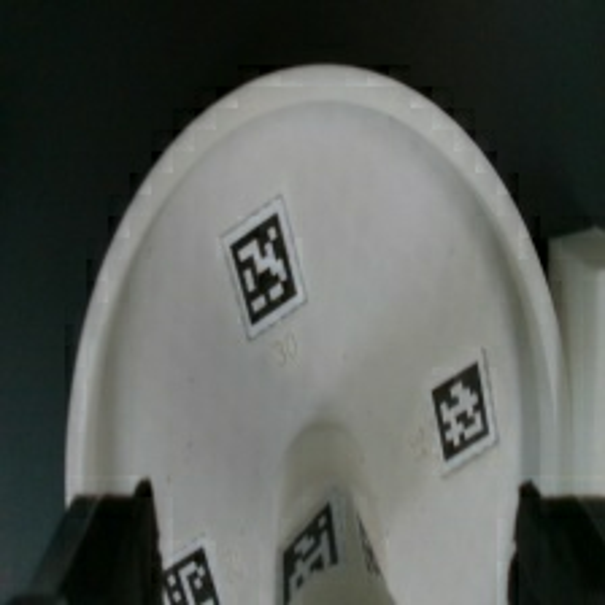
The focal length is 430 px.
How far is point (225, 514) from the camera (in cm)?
18.1
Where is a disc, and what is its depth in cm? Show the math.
Location: (352, 244)
Opposite edges: (85, 336), (555, 336)
Size in pixels = 555 − 85 = 470 px
Actual size ≈ 17.4 cm
Distance from the camera = focal length × actual size ÷ size in pixels = 430 × 17.4 ÷ 470 = 15.9 cm
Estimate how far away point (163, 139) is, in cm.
15.9
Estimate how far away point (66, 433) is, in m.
0.17
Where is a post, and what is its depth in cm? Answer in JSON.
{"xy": [330, 501], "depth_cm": 14.5}
